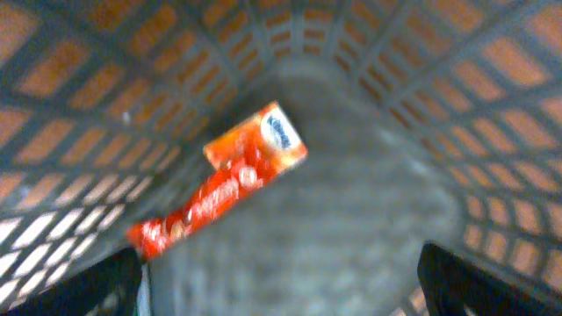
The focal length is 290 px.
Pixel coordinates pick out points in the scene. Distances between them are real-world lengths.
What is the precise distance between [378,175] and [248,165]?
0.12m

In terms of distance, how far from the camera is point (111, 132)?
6.24 inches

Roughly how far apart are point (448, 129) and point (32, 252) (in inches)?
11.52

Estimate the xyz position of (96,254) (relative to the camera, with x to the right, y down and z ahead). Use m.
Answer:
(-0.178, 0.092, 0.271)

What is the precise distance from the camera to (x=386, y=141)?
0.25m

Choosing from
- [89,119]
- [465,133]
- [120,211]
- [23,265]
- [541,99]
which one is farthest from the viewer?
[120,211]

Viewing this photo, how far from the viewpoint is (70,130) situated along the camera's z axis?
13.6 cm

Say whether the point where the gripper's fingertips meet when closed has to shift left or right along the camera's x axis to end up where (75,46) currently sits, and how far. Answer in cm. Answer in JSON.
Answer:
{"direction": "left", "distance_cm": 7.7}

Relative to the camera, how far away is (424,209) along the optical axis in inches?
9.90

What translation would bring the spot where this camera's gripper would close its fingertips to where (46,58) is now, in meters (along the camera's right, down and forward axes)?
(-0.084, -0.070, 0.007)

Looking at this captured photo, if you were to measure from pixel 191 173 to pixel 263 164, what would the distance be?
7.8cm

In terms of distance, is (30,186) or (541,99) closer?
(541,99)

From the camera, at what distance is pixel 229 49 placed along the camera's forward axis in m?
0.18

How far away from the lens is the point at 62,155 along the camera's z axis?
14.5cm

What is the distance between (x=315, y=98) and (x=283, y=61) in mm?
44

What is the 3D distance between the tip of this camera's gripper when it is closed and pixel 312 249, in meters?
0.18

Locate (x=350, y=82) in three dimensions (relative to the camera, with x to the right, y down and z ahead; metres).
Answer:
(0.058, -0.064, 0.242)

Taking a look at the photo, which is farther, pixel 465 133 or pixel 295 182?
pixel 295 182

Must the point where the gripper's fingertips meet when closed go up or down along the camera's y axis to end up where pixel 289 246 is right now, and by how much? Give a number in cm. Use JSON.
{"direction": "down", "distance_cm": 4.7}

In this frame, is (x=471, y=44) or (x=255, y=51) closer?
(x=471, y=44)

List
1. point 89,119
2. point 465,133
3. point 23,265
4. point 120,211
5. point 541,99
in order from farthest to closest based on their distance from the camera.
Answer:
point 120,211 → point 23,265 → point 465,133 → point 89,119 → point 541,99

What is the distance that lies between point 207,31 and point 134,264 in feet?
0.40

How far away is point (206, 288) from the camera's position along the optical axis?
0.27m

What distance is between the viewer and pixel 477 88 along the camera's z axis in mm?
141

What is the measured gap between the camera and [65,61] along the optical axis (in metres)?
0.11

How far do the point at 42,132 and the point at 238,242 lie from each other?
0.18 meters

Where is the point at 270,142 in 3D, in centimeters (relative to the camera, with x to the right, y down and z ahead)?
(-1.0, -1.3, 23.2)
